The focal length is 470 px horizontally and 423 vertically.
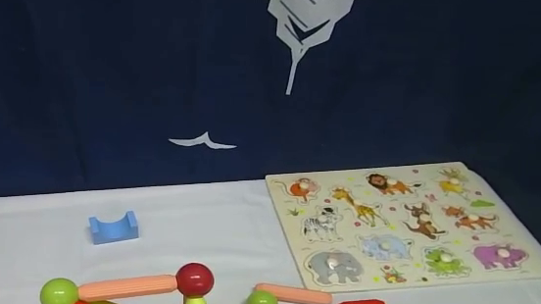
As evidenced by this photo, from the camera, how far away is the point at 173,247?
0.59 meters

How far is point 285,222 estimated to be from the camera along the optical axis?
65.2cm

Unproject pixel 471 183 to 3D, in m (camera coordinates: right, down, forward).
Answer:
(0.274, 0.056, 0.766)

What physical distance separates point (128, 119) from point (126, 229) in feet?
0.50

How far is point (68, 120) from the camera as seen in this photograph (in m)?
0.54

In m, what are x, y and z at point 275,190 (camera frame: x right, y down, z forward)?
(0.006, 0.061, 0.698)

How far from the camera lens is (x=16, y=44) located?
18.03 inches

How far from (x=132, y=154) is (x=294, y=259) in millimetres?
260

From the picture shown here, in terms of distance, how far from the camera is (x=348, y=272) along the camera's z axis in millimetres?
601

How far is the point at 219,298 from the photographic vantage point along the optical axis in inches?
21.01

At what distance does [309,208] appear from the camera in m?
0.68

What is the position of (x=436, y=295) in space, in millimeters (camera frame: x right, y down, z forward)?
(190, 189, 596)

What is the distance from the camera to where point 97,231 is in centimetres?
55.9

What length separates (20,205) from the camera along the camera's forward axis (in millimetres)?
605
